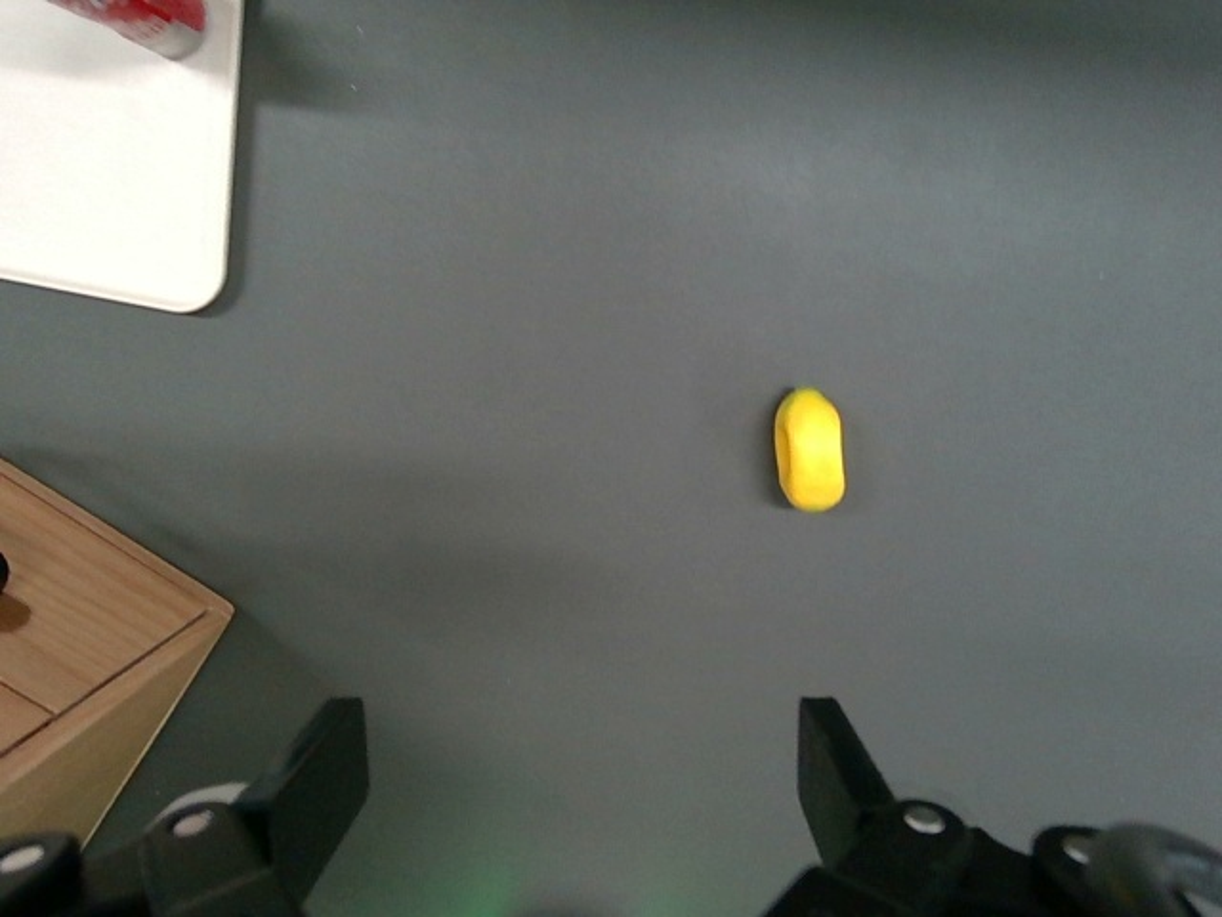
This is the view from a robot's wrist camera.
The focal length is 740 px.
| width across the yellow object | 4.3 centimeters |
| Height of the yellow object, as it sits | 4.6 centimeters |
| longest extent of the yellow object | 8.3 centimeters |
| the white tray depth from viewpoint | 48.8 centimeters |
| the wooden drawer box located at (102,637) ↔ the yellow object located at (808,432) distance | 47.2 centimeters |
